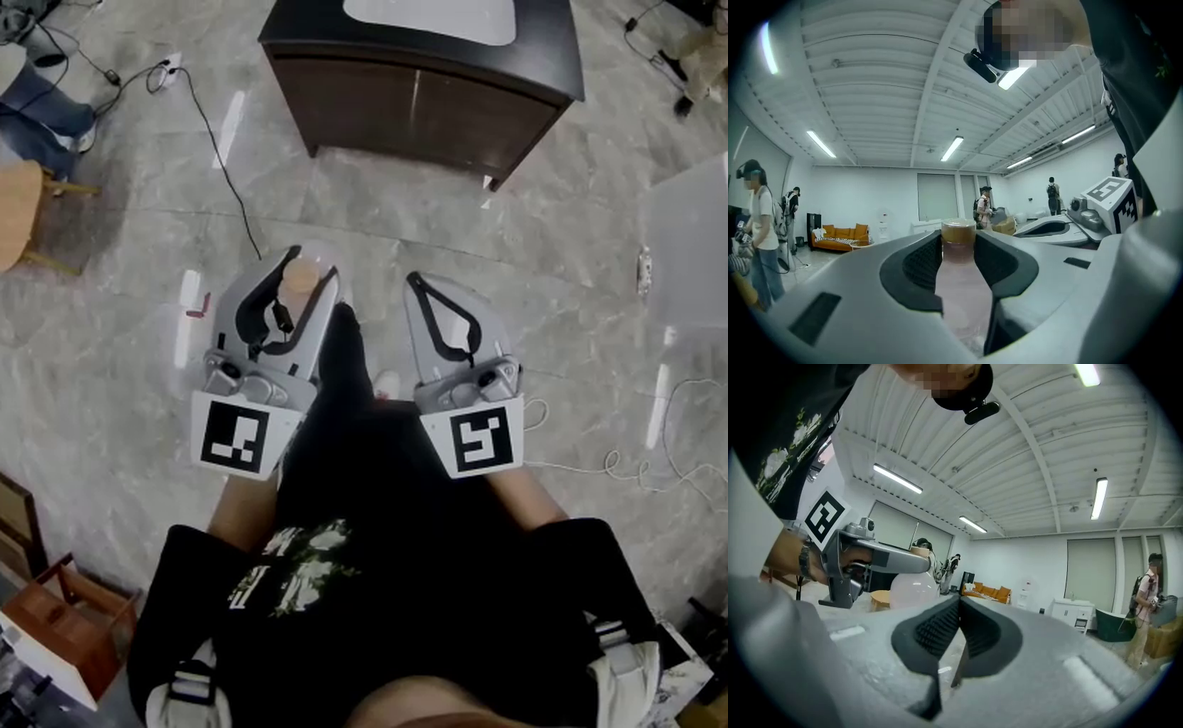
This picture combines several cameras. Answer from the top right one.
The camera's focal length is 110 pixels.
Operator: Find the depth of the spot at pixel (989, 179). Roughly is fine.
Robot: It's 592 cm away.
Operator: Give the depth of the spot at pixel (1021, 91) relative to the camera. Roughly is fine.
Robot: Somewhere near 156 cm.
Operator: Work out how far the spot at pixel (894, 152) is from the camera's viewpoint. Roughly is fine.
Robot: About 324 cm from the camera.
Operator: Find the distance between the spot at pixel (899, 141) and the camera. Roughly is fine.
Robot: The camera is 276 cm from the spot at pixel (899, 141).
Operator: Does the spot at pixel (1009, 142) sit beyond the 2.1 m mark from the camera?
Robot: yes
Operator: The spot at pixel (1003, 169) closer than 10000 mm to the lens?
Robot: yes
